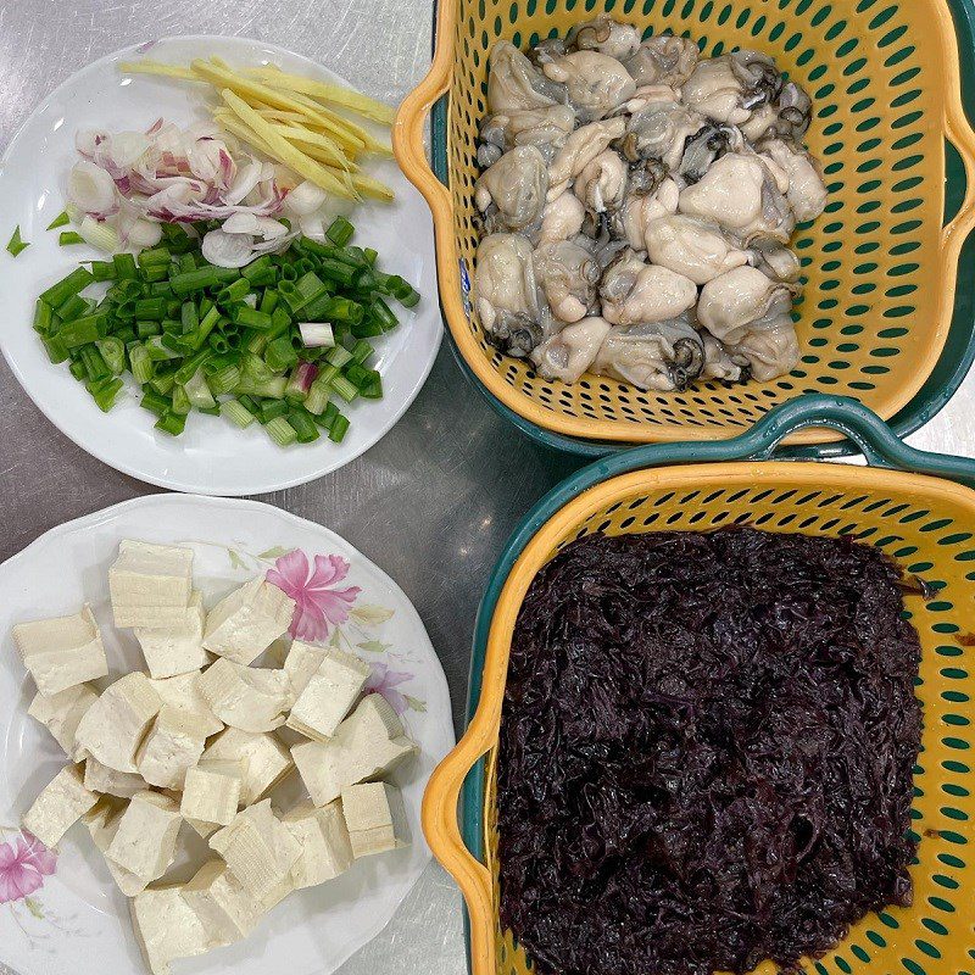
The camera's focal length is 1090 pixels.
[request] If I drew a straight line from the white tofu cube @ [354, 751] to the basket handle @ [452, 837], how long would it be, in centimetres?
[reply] Straight line: 11.3 centimetres.
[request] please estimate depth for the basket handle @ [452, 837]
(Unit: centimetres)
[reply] About 38.1 centimetres.
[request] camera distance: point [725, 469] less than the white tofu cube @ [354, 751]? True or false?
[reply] True
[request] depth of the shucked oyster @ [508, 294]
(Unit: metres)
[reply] I'd say 0.469 metres.
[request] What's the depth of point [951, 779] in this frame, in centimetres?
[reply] 47.5 centimetres from the camera.
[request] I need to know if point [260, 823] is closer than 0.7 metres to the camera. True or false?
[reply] True
